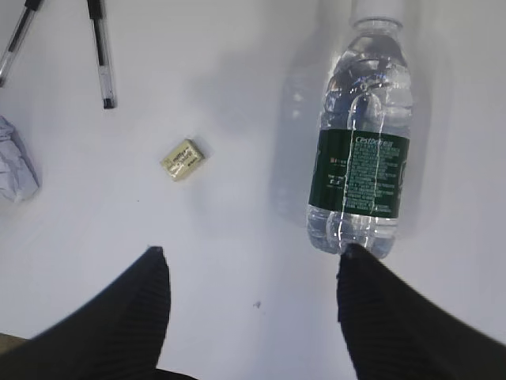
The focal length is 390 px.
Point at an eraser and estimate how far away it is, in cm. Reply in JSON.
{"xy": [183, 160], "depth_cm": 32.6}
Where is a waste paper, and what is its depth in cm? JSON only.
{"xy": [14, 161], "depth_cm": 36.2}
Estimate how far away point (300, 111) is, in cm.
31.3
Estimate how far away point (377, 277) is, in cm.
9.4
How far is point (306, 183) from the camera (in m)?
0.31
